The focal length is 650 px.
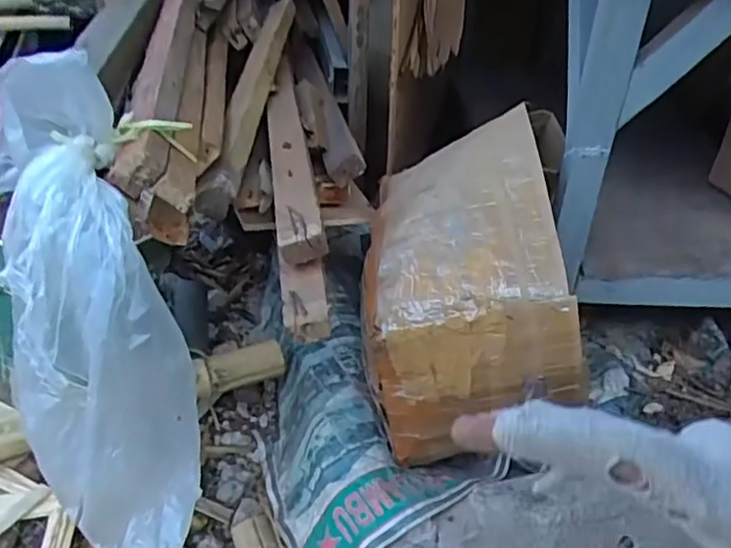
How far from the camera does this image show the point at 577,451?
0.223 m

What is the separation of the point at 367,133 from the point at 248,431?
713mm

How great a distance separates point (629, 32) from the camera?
847mm

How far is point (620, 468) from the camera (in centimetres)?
22.0

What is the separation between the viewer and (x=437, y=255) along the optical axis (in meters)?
0.898

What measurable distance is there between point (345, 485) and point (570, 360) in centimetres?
36.8

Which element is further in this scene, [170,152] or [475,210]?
[475,210]

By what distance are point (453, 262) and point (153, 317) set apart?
1.302 ft

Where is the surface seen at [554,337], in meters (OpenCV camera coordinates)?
(0.254, 0.086, 0.858)

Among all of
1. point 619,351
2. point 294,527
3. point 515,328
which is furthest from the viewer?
point 619,351

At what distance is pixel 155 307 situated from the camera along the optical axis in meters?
0.719

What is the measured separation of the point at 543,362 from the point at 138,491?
20.81 inches

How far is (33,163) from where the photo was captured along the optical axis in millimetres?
753

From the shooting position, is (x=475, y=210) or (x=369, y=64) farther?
(x=369, y=64)

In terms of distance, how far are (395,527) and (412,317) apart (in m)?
0.297

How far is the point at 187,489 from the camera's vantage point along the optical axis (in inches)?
28.98

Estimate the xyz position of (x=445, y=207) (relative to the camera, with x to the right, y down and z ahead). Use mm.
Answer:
(116, -96, 941)

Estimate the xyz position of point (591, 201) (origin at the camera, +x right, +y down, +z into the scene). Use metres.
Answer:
(0.355, -0.114, 1.009)

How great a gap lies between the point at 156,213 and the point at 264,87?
0.448 m

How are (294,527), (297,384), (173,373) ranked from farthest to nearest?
(297,384)
(294,527)
(173,373)

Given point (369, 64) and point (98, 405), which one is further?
point (369, 64)

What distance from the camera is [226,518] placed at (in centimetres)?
104.4

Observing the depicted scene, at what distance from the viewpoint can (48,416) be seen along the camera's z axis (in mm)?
712
